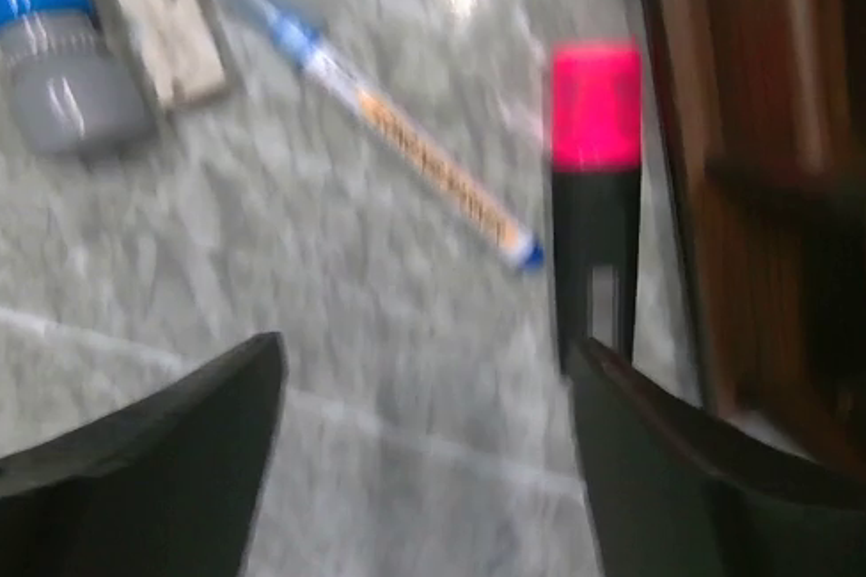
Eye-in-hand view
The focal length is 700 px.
<question>Should the TCP slide left or right to align with the brown organiser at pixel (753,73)? Use a full sentence.</question>
<answer>For alignment with the brown organiser, the direction of travel is right.</answer>
<question>Check whether the end effector's approach axis comes within 0.023 m of the pink-black highlighter. Yes or no?</question>
<answer>no</answer>
<question>How much approach distance remains between the fingertips and the pink-black highlighter? Use a full sentence.</question>
<answer>The forward offset of the pink-black highlighter from the gripper's fingertips along the tool axis is 0.070 m.</answer>
<question>remaining gripper advance to the brown organiser? Use a full sentence.</question>
<answer>The fingertips would come level with the brown organiser after a forward move of 0.072 m.</answer>
